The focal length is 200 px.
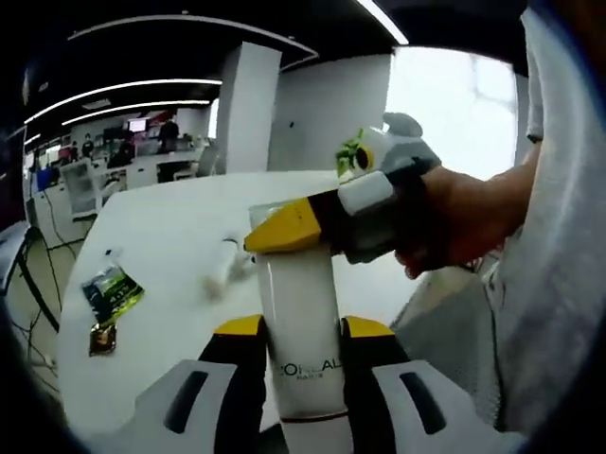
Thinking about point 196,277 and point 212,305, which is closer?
point 212,305

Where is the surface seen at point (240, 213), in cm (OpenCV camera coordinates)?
(-21.0, -4.4, 62.0)

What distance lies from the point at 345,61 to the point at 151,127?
4.40 metres

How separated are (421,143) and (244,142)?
300.5 centimetres

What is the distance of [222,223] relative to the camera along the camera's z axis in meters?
0.54

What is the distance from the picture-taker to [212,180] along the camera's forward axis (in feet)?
3.31

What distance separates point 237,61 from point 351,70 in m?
1.74

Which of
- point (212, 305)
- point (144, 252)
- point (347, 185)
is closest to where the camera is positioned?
point (347, 185)

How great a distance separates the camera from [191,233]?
18.17 inches

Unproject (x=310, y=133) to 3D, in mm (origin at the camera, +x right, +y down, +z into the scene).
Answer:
(63, -1589, 3172)

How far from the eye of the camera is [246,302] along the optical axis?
29.3 centimetres

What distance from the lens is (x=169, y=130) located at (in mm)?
3081

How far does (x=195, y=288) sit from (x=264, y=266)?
261mm

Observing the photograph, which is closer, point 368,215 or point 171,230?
point 368,215

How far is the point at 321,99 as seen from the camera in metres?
2.85

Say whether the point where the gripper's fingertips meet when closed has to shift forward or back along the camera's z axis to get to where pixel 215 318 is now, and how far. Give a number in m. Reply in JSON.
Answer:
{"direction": "forward", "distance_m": 0.126}

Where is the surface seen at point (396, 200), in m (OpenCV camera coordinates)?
(0.057, -0.017, 0.117)

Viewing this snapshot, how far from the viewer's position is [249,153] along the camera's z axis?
2.84 m

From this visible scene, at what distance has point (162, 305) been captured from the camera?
0.24m

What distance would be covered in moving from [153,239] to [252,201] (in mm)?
403

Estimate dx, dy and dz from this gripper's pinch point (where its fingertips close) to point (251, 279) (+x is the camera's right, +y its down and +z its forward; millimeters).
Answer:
(-97, 44, 220)

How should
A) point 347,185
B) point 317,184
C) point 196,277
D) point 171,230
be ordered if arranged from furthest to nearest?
point 317,184, point 171,230, point 196,277, point 347,185

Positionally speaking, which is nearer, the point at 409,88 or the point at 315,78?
the point at 409,88

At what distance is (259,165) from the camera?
303.5 centimetres

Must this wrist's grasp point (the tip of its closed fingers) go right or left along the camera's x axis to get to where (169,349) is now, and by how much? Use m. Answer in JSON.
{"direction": "left", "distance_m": 0.176}

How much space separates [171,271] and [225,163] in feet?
8.95

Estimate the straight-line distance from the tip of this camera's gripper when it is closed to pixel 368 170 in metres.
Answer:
0.13
